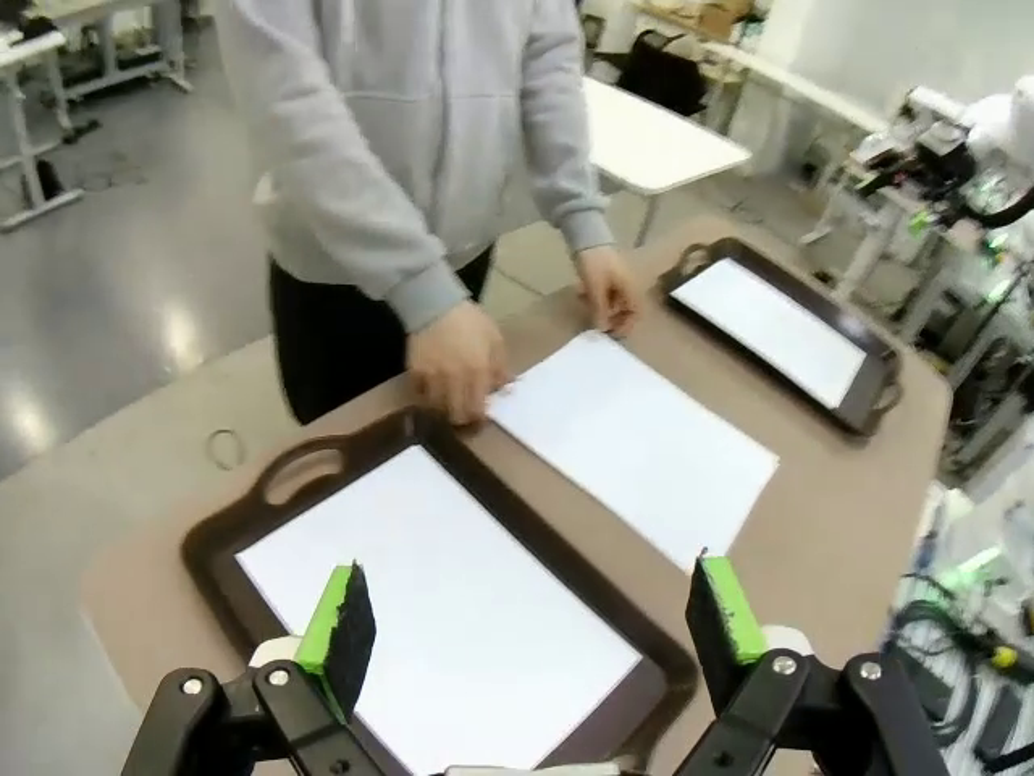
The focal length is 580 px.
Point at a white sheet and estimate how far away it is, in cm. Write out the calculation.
Position in the image: (666, 464)
Edge pixels: (531, 370), (742, 522)
Apparent size = sqrt((742 - 531)^2 + (522 - 370)^2) = 260 px
Actual size ≈ 30.1 cm
Depth = focal length * actual size / apparent size = 580 * 30.1 / 260 = 67.1 cm
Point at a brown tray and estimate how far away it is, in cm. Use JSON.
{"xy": [643, 704], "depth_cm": 44.3}
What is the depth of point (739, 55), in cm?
299.3
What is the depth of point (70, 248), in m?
1.928
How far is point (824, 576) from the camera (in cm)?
56.3
